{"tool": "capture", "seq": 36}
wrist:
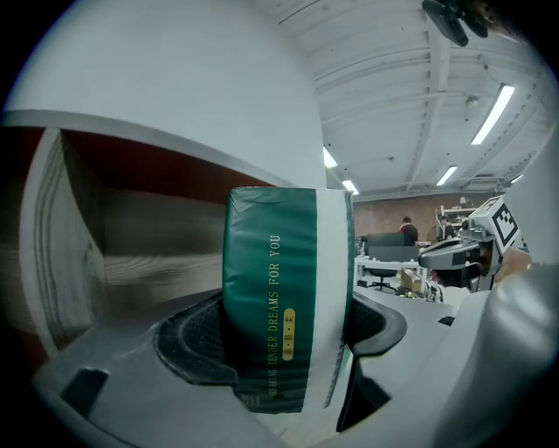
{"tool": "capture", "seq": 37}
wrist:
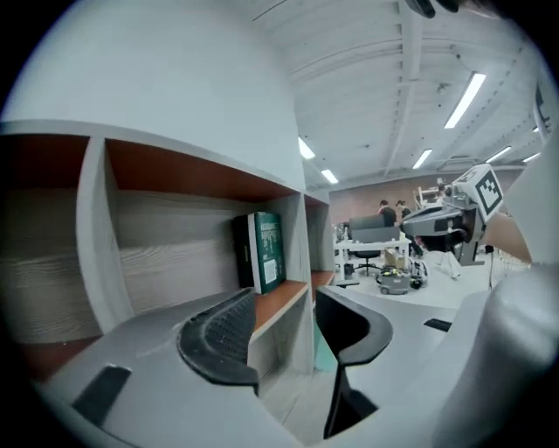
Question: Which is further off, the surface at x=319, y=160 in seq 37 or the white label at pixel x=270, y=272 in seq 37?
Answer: The surface at x=319, y=160 in seq 37 sits farther back.

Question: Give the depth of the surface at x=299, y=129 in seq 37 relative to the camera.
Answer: It's 216.3 centimeters away.

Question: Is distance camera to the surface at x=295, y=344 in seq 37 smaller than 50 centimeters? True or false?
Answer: true

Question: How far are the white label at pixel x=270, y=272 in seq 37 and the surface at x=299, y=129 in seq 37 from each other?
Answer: They're about 268.6 centimeters apart.

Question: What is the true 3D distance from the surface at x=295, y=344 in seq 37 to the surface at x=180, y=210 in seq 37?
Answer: Just about 44.1 centimeters.

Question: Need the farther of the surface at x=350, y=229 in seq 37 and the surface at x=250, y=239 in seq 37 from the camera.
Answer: The surface at x=350, y=229 in seq 37 is the farther one.

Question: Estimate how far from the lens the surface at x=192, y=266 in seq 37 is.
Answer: The surface at x=192, y=266 in seq 37 sits about 20.9 centimeters away.

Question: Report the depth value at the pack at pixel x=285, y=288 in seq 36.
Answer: Approximately 6.9 centimeters.

